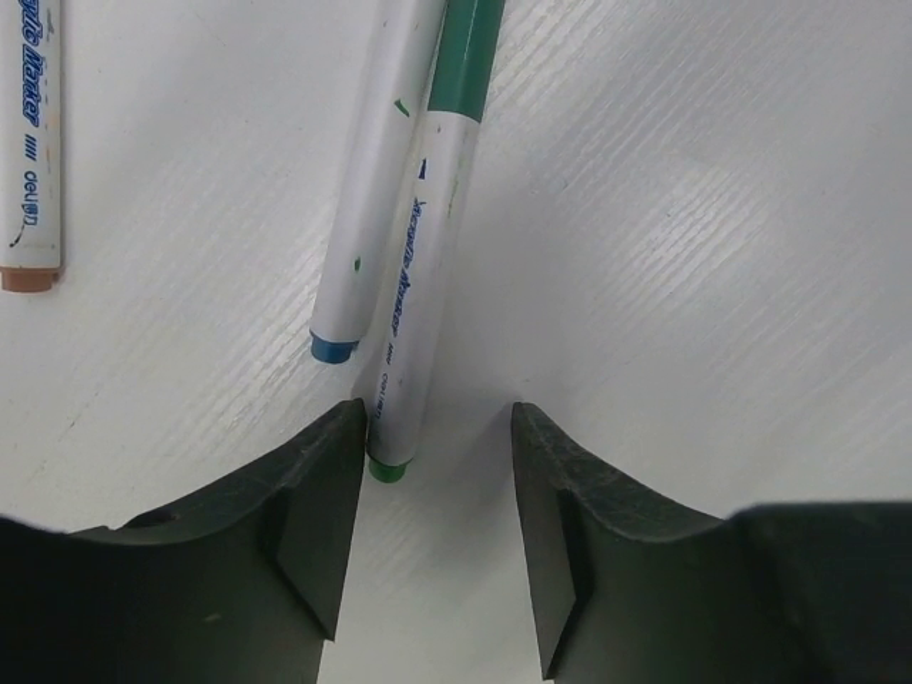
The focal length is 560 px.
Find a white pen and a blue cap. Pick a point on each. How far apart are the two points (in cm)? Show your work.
White pen: pixel (346, 327), depth ≈ 14.1 cm
Blue cap: pixel (331, 352), depth ≈ 14.1 cm
Offset across the image ≈ 0.8 cm
Depth offset = 14.1 − 14.1 = 0.0 cm
Straight-line distance = √(offset across the image² + depth offset²) = √(0.8² + 0.0²) = 0.8 cm
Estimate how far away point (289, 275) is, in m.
0.141
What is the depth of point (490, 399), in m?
0.150
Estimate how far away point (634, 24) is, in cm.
12.6
